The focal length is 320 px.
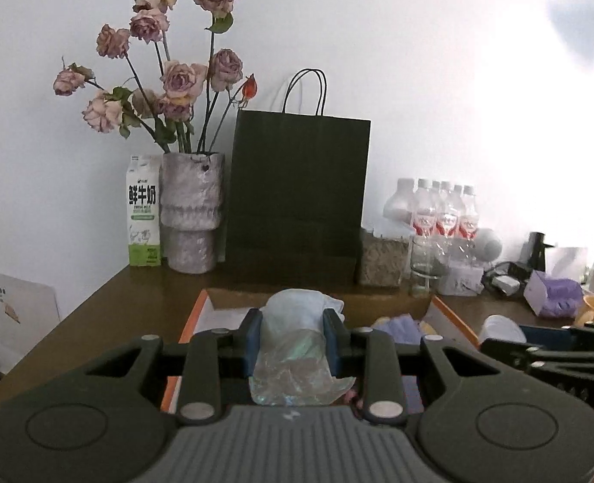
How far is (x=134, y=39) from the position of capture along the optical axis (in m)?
0.590

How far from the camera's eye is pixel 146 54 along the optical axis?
0.605 metres

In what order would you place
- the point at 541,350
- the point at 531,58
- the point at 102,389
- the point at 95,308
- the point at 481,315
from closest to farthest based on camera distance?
the point at 102,389 < the point at 541,350 < the point at 95,308 < the point at 481,315 < the point at 531,58

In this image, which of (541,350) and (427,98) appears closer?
(541,350)

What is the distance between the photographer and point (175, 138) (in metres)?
0.557

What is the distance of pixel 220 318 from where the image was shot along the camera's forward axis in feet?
1.199

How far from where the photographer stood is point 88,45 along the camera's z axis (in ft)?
1.915

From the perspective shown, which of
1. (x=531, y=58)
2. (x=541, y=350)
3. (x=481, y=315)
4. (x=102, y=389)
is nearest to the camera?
(x=102, y=389)

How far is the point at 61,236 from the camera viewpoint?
2.368 ft

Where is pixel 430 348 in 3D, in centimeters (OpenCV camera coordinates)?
(4.0, 3.2, 8.8)

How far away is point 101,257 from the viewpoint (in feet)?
2.425

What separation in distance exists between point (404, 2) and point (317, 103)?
35.1 cm

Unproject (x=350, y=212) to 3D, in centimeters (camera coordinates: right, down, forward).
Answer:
(10.1, -5.4, 59.8)

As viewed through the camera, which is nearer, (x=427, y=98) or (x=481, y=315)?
(x=481, y=315)

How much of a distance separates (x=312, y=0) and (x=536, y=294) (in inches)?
32.31

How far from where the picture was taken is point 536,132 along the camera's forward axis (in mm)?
662

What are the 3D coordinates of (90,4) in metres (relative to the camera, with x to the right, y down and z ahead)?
(-0.550, -0.632, 0.545)

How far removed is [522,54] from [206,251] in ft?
3.141

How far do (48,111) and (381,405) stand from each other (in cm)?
97.4

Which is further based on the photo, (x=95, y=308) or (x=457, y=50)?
(x=457, y=50)

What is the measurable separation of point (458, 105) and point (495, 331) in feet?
2.100

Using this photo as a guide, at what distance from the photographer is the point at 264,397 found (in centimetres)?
13.1

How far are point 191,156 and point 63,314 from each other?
0.692 m
